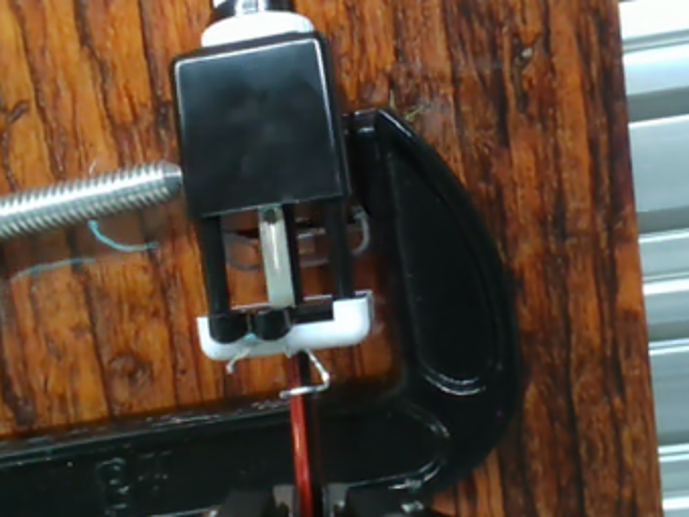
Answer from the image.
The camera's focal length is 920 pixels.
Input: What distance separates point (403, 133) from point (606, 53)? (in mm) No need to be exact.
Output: roughly 74 millimeters
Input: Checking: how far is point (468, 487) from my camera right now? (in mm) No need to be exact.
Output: roughly 339 millimeters
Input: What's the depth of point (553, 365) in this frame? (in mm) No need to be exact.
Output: roughly 329 millimeters
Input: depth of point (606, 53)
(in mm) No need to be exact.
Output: roughly 308 millimeters
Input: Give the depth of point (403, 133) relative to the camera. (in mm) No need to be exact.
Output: roughly 299 millimeters
